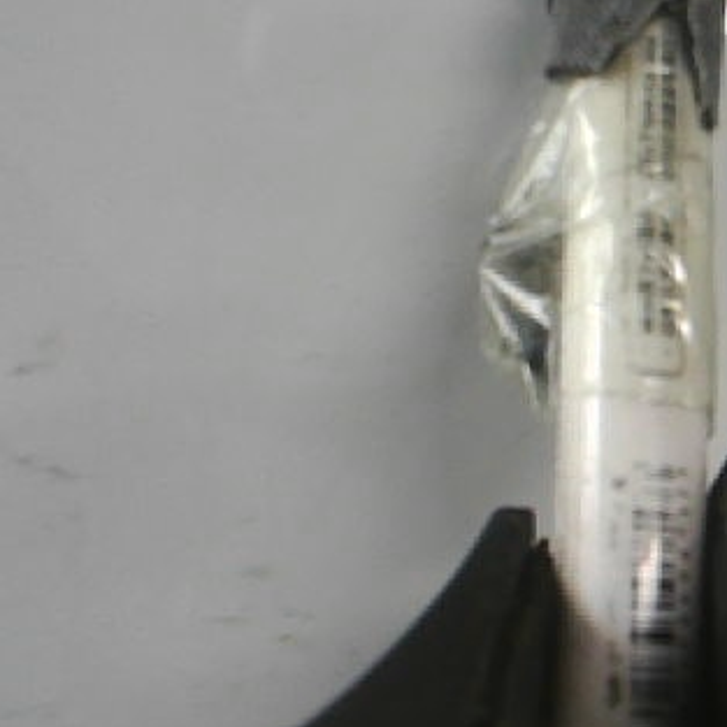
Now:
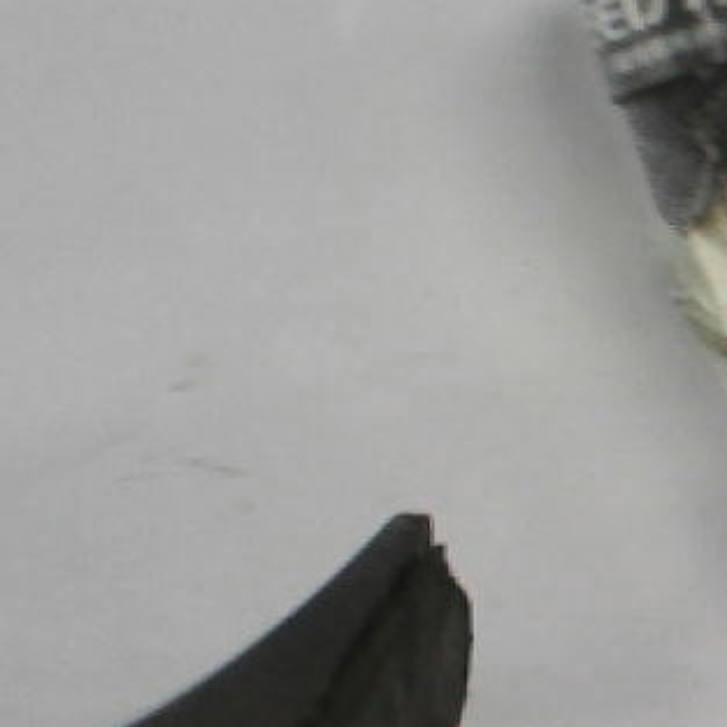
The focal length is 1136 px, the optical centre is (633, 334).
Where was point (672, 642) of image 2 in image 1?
hidden
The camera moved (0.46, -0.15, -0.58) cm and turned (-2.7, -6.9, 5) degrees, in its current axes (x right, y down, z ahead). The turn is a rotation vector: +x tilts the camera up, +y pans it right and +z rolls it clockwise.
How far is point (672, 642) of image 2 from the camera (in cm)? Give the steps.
Same point in image 1: hidden, so can't triangulate
Depth ≈ 19.0 cm
